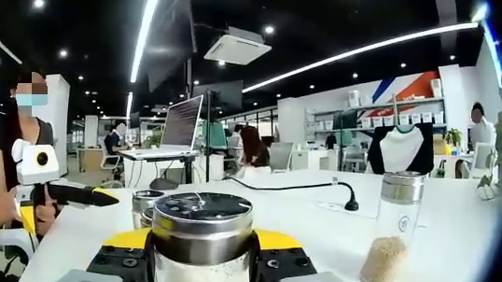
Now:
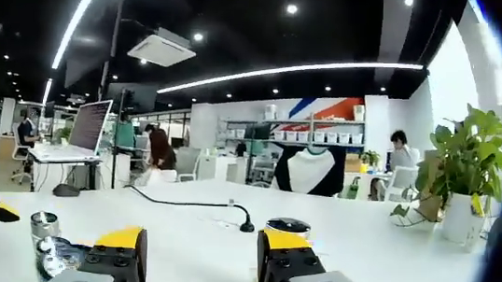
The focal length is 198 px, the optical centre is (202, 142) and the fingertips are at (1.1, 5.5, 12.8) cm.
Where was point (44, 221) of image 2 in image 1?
[148, 196]
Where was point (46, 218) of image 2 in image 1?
[150, 193]
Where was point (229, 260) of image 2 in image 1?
[337, 238]
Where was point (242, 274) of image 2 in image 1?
[352, 251]
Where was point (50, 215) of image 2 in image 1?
[154, 192]
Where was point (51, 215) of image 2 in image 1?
[155, 192]
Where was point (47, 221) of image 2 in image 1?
[151, 196]
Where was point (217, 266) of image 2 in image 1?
[328, 243]
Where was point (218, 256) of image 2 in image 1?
[327, 233]
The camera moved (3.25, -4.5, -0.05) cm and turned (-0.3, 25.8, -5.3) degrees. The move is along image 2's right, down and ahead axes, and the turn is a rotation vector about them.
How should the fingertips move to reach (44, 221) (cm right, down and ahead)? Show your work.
In image 1: (148, 196)
Lens distortion: too large to triangulate
Depth by eye: about 17.4 cm
Right of the camera: about -20.0 cm
Down from the camera: about 10.1 cm
Offset = (right, down, depth) - fingertips = (-20.0, 10.1, 17.4) - (1.1, 5.5, 12.8) = (-21.1, 4.6, 4.6) cm
Would closing now pinch that exact spot? no
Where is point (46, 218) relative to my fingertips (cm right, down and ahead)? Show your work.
In image 1: (150, 193)
Lens distortion: too large to triangulate
Depth by eye: about 18.5 cm
Right of the camera: about -20.7 cm
Down from the camera: about 10.0 cm
Offset = (right, down, depth) - fingertips = (-20.7, 10.0, 18.5) - (1.1, 5.5, 12.8) = (-21.8, 4.5, 5.7) cm
Would closing now pinch that exact spot? no
